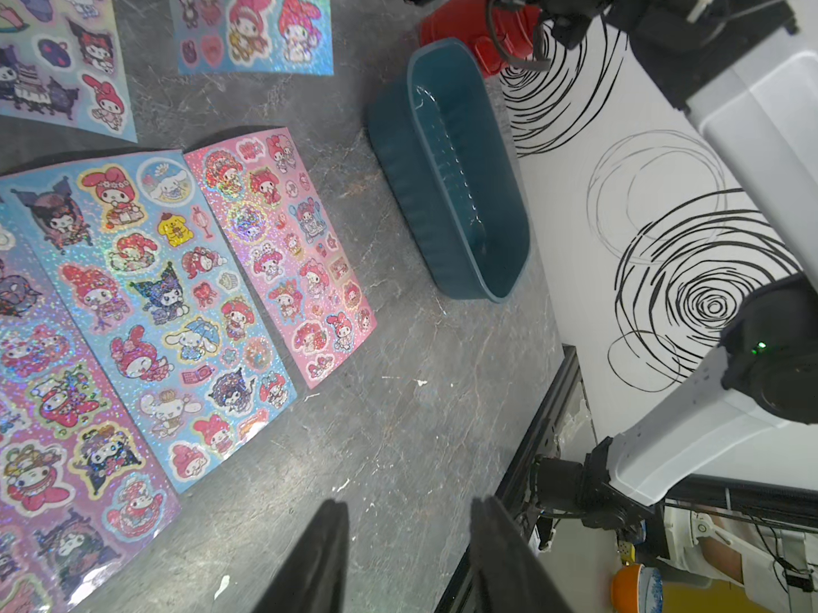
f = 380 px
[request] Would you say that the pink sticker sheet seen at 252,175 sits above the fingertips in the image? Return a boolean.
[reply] True.
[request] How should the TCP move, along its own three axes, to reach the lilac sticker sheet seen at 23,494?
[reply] Left 168 millimeters, down 57 millimeters, forward 49 millimeters.
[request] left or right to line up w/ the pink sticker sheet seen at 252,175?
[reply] Left.
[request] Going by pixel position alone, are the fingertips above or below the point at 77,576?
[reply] Above.
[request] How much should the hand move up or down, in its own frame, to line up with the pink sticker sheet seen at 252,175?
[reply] Up 43 millimeters.
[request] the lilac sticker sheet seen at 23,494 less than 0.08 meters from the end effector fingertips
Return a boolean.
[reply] False
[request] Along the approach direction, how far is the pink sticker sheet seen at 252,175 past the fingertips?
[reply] Around 206 millimeters.
